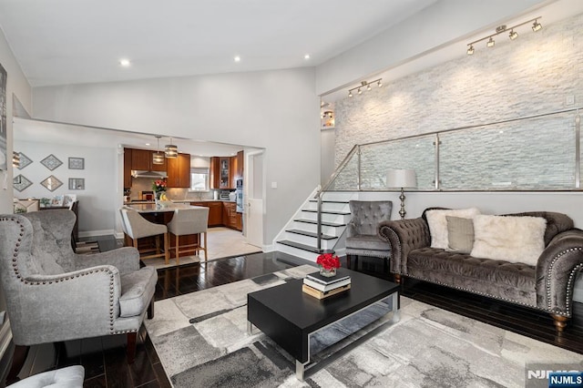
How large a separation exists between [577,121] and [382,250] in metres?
2.80

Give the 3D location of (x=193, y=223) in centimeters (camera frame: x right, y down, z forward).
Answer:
(-166, 50, 438)

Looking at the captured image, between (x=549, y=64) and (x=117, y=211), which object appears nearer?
(x=549, y=64)

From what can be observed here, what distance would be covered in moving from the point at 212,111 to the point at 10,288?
12.0 ft

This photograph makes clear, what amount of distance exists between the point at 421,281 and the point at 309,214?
103 inches

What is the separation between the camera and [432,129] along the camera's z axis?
500 cm

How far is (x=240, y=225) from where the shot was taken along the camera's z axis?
26.2 ft

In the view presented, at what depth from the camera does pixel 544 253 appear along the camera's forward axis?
7.70ft

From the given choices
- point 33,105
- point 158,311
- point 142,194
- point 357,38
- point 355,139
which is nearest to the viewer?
point 158,311

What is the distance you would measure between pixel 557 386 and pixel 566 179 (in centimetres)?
257

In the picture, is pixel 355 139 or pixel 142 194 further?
pixel 142 194

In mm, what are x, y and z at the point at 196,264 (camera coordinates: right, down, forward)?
(-1585, 1176, 4305)

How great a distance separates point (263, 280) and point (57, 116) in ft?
11.1

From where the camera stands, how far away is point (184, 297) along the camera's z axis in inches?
117

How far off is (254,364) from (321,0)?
4.02 meters

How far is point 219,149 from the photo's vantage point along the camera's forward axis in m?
7.77

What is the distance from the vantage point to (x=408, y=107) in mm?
5391

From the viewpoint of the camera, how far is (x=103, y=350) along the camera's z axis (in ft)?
6.64

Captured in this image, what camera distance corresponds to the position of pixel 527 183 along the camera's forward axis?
3357mm

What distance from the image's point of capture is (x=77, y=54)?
2.70 meters

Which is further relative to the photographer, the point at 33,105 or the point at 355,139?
the point at 355,139

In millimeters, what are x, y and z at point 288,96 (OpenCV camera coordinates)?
(-70, -2153, 5684)

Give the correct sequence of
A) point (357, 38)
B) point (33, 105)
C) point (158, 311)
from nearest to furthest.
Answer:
point (158, 311)
point (33, 105)
point (357, 38)
